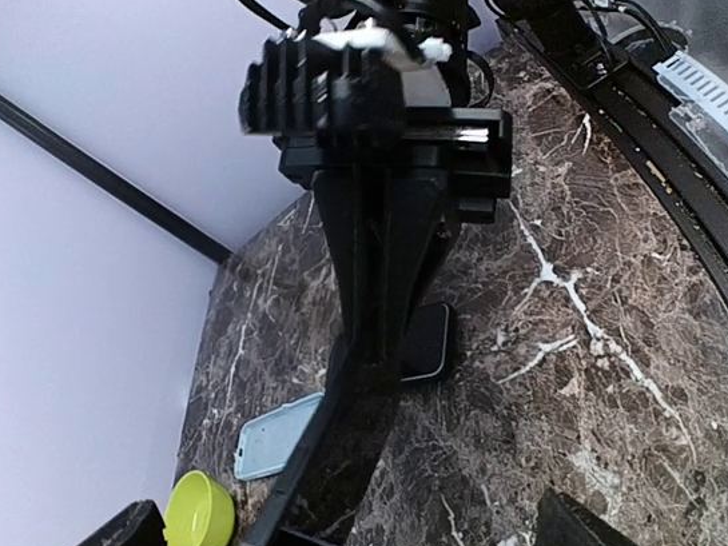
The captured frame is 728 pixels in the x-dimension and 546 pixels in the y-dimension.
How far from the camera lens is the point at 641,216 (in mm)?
316

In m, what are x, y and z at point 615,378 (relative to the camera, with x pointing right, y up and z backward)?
(0.170, -0.069, -0.273)

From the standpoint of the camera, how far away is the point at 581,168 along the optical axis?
38.5 centimetres

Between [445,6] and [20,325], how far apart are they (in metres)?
0.708

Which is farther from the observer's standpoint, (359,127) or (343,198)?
(343,198)

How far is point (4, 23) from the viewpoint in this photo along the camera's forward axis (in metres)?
0.563

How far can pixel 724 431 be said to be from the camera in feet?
0.660

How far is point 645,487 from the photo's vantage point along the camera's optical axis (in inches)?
8.65

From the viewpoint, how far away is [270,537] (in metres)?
0.105

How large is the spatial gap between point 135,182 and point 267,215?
292 mm

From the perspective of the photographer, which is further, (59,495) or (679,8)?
(59,495)

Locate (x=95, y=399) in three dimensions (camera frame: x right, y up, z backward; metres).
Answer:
(-0.417, -0.196, -0.610)

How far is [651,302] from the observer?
28.0cm

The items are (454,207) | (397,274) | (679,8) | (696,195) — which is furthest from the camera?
(679,8)

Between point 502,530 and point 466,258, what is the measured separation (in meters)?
0.251

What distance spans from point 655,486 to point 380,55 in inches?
10.70

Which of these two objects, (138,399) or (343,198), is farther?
(138,399)

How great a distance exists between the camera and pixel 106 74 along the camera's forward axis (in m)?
0.676

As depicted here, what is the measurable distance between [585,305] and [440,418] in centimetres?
14.7

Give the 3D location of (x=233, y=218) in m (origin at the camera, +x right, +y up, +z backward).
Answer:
(-0.277, 0.117, -0.943)

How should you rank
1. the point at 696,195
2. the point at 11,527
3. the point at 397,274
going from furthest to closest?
the point at 11,527
the point at 696,195
the point at 397,274

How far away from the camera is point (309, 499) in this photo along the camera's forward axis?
0.124 m

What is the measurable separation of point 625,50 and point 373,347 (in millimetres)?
459
